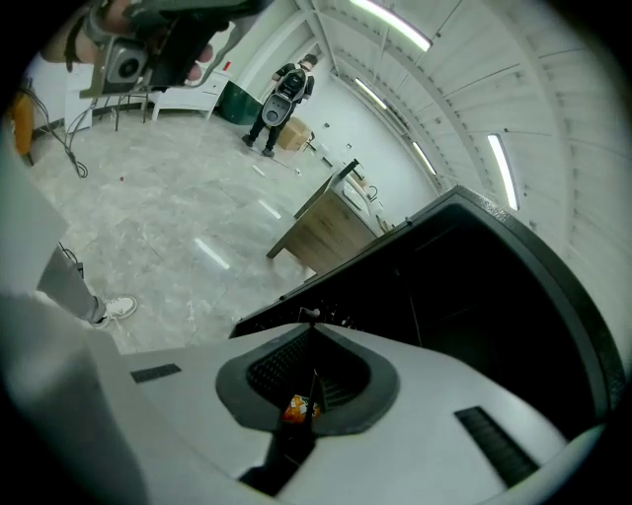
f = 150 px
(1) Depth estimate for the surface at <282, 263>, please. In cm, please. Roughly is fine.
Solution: The surface at <282, 263> sits about 127 cm away.
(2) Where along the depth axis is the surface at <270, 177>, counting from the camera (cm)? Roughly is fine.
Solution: Looks like 189 cm.
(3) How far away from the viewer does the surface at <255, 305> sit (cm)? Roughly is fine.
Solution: Maybe 91 cm.
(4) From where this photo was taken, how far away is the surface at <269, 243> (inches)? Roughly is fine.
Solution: Close to 50 in.
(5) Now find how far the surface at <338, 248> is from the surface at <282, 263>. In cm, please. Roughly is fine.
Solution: They're about 52 cm apart.
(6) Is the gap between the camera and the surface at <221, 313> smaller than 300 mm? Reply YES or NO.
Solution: NO.
